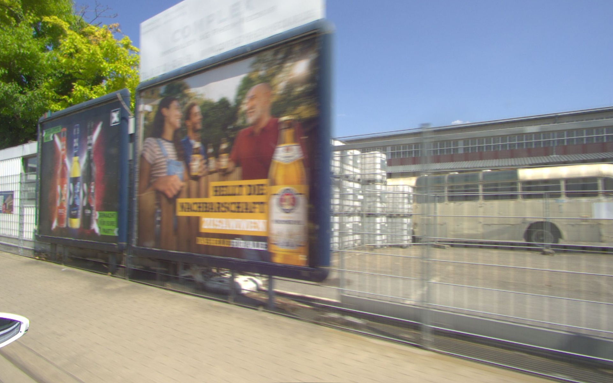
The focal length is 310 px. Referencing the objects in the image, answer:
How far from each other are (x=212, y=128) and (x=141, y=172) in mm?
1788

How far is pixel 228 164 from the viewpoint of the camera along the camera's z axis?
427 cm

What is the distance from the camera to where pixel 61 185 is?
689cm

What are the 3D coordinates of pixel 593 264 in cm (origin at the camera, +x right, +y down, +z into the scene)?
(762, 188, 831)

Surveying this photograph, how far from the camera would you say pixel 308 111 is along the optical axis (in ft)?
12.0

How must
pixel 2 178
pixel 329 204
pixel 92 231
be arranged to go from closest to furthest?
1. pixel 329 204
2. pixel 92 231
3. pixel 2 178

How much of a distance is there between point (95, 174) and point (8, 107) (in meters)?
10.7

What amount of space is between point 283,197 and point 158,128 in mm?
2765

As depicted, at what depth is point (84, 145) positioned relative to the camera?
20.9ft

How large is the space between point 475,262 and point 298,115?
6951mm

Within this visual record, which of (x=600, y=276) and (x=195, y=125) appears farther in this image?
(x=600, y=276)

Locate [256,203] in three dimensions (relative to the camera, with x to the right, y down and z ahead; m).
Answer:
(-0.64, 0.15, 3.96)

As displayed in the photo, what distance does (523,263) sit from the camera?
840 cm

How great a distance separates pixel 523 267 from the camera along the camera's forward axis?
763 centimetres

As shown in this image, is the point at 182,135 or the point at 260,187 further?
the point at 182,135

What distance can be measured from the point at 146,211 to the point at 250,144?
2.42 meters

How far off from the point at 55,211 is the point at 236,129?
221 inches

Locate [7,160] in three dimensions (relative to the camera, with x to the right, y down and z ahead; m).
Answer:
(-9.93, -0.99, 10.44)

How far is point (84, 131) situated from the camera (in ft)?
21.3

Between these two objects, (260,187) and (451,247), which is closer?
(260,187)

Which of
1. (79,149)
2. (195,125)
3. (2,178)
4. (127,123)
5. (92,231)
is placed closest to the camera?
(195,125)

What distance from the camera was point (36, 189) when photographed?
7.74 metres

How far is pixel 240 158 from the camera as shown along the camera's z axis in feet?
13.6
